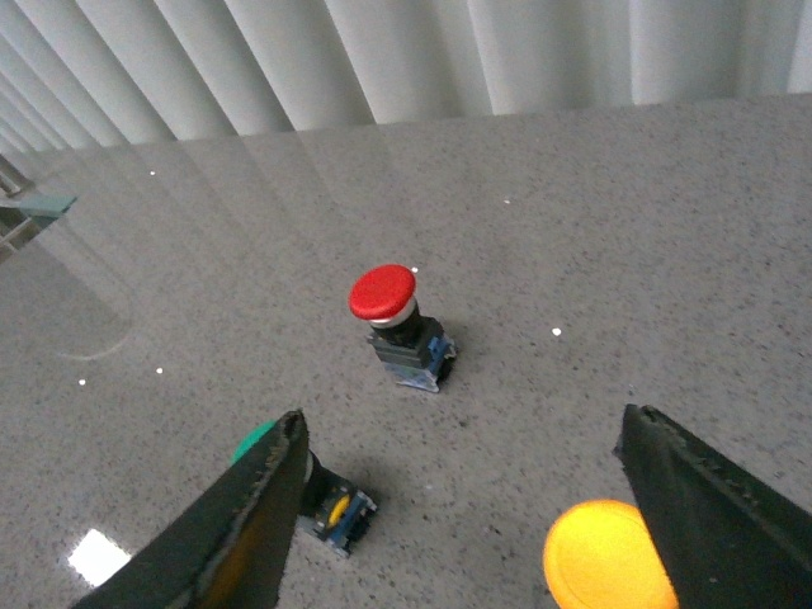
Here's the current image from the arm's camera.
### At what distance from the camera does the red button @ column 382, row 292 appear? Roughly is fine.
26 cm.

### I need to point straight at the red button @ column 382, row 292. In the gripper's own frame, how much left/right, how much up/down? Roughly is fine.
Left by 2 cm; down by 5 cm.

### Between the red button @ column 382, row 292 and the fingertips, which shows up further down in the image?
The fingertips.

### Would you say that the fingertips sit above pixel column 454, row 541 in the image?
Yes.

